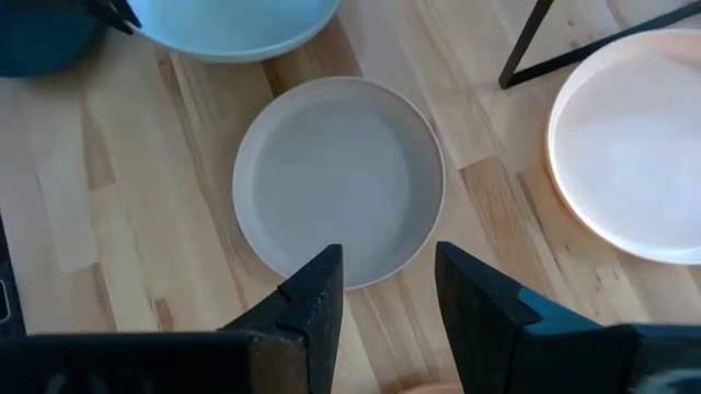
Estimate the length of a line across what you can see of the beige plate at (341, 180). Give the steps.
Real span ≈ 18.9 cm
Edge pixels: (237, 158), (442, 203)
Span in pixels = √((442 − 237)² + (203 − 158)²) = 210 px
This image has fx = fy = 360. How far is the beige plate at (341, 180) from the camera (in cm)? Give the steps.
Distance from the camera = focal length × real span ÷ span in pixels = 360 × 18.9 ÷ 210 = 32.4 cm
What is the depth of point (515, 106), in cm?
31.5
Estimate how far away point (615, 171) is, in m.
0.296
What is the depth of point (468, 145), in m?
0.316
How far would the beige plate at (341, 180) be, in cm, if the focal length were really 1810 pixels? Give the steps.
Distance from the camera = focal length × real span ÷ span in pixels = 1810 × 18.9 ÷ 210 = 162.9 cm
